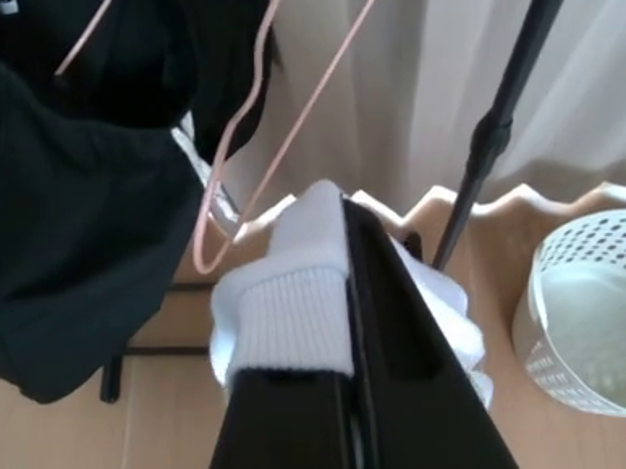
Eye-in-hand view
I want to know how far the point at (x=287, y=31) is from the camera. 81.3 centimeters.
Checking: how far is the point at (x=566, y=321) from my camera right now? 125.5 centimeters.
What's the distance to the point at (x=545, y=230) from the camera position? 136.8 centimeters.
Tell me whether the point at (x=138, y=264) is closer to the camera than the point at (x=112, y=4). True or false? False.
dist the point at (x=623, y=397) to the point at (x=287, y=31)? 104.2 centimeters.
